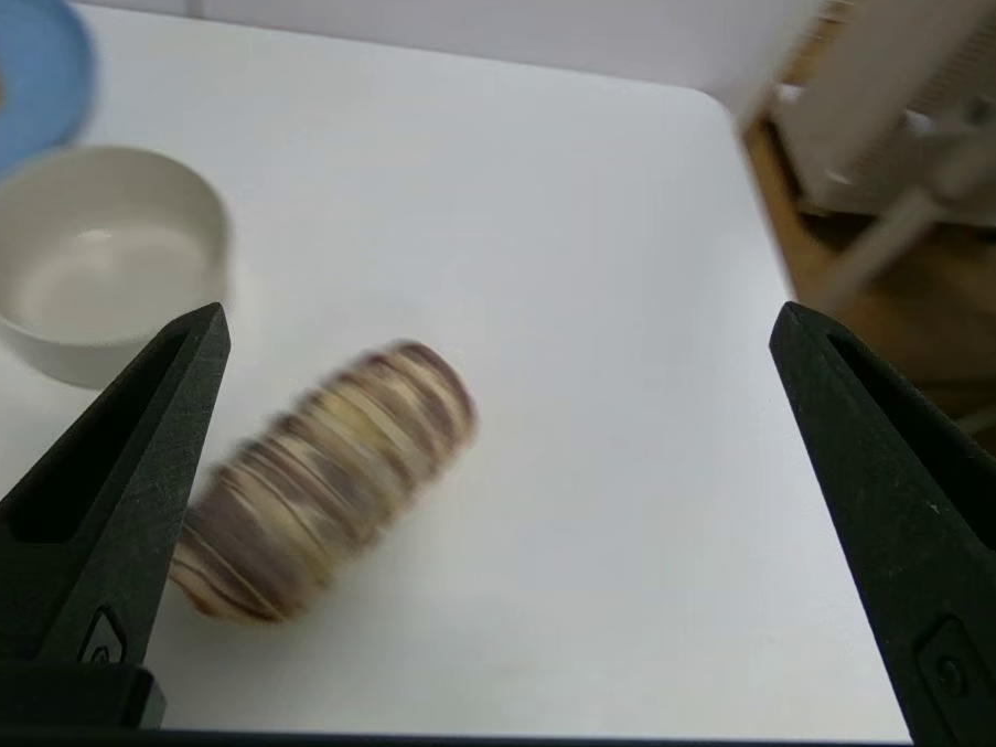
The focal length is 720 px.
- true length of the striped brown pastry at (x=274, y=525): 0.148 m
